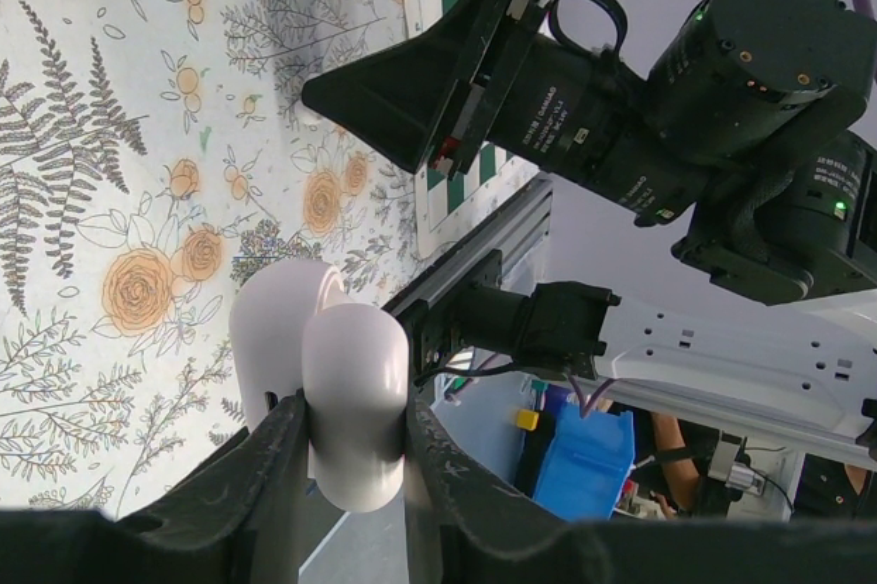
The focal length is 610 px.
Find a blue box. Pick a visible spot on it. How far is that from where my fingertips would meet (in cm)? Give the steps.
Where the fingertips would meet: pixel (353, 410), depth ≈ 14.9 cm
Blue box: pixel (590, 454), depth ≈ 94.6 cm
Forward = object depth - fingertip depth = 94.6 - 14.9 = 79.7 cm
Right of the fingertips ≈ 35.9 cm
Down from the fingertips ≈ 17.1 cm
Straight-line distance = √(forward² + right² + down²) = √(79.7² + 35.9² + 17.1²) = 89.1 cm
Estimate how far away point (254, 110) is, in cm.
31.8
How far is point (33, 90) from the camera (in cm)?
21.9
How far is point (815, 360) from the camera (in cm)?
44.1
